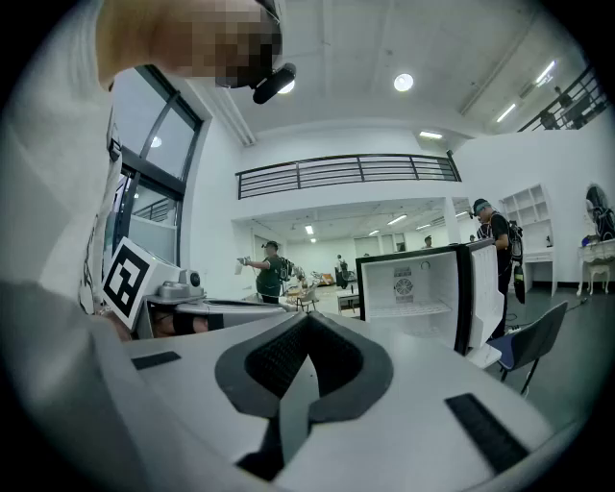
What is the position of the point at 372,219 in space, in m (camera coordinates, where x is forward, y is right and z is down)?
(4.294, 1.992, -0.731)

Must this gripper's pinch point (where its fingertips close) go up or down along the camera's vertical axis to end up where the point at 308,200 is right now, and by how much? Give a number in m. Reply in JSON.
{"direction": "up", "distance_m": 0.974}

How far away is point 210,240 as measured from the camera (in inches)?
97.47

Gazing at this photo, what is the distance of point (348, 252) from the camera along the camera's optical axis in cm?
512.8

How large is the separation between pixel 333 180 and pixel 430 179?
2.44 m

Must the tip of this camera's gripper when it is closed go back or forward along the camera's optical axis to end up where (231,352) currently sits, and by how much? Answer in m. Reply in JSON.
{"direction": "back", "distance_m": 0.055}

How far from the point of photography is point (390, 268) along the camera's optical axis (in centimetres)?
69.6

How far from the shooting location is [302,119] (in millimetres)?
3018

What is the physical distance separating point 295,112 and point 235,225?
3.11 meters

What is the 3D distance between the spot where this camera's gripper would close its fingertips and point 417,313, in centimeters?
69.0

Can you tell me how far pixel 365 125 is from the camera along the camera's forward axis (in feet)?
10.37

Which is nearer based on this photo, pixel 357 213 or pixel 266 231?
pixel 357 213

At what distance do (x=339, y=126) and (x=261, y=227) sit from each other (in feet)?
12.13

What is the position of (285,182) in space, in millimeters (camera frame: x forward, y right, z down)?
(3274, -533, -1442)

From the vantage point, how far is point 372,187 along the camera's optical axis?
294.8cm

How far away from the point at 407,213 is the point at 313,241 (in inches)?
127.18

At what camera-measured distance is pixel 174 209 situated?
80.89 inches

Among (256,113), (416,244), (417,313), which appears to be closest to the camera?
(417,313)

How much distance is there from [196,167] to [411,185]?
451.7 centimetres

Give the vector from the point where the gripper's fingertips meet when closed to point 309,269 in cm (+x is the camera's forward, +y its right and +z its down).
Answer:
(508.2, 6.0, 90.6)

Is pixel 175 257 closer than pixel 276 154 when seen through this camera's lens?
Yes

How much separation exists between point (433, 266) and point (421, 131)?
16.330 ft

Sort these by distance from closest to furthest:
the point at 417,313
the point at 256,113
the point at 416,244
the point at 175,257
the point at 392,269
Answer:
the point at 417,313
the point at 392,269
the point at 175,257
the point at 256,113
the point at 416,244

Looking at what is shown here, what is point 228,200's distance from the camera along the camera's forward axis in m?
3.03

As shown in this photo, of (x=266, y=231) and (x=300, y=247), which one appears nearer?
(x=266, y=231)

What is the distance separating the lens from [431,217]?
3810mm

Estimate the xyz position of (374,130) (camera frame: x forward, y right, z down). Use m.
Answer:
(3.159, 1.780, -3.054)
